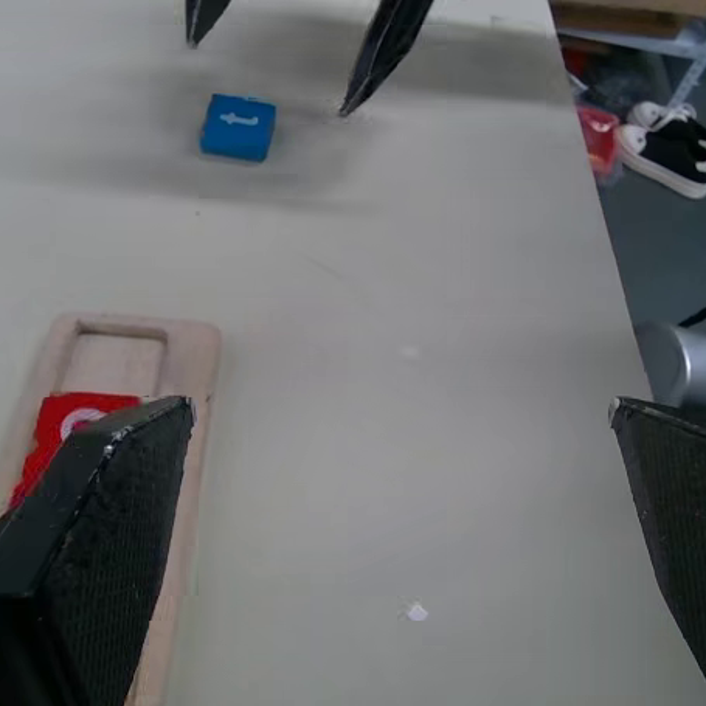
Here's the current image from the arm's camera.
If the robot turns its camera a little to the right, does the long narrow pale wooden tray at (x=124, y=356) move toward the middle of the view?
no
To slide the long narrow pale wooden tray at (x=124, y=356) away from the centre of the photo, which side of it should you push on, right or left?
right
